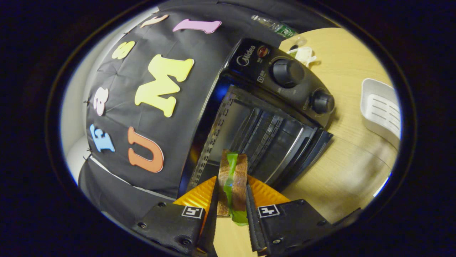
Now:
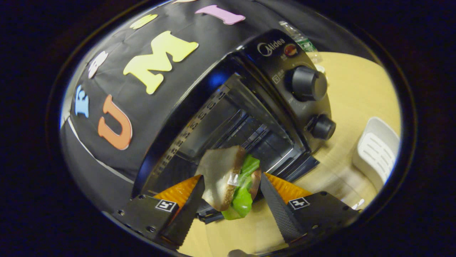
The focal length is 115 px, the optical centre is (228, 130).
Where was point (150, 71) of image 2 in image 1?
[161, 96]
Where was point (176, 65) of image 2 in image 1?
[182, 84]
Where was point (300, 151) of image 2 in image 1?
[313, 129]
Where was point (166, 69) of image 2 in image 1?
[175, 91]
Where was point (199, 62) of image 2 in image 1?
[202, 76]
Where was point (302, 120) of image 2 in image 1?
[299, 102]
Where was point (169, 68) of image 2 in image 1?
[177, 89]
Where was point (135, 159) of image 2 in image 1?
[172, 178]
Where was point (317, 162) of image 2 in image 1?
[331, 136]
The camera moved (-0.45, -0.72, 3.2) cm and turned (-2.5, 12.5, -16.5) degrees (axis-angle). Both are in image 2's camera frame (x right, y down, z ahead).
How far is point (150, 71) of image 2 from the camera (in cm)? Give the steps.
Match in image 1: (161, 96)
Lens distortion: too large to triangulate
Estimated depth ≈ 37.0 cm
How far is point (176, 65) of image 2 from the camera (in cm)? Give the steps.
Match in image 1: (182, 84)
Lens distortion: too large to triangulate
Estimated depth ≈ 39.0 cm
